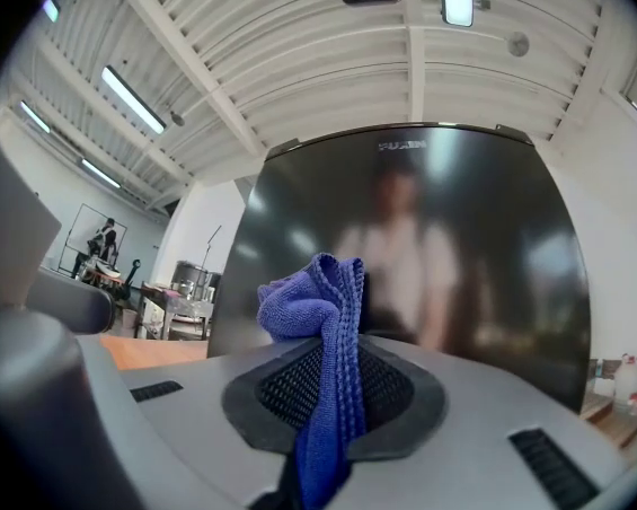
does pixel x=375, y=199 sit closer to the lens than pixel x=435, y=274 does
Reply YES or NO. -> NO
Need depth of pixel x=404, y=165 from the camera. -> 14.2 cm or so.
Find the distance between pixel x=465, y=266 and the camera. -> 9.9 cm.
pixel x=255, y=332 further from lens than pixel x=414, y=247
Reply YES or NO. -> YES
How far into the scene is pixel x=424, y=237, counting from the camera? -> That's 11.7 cm.
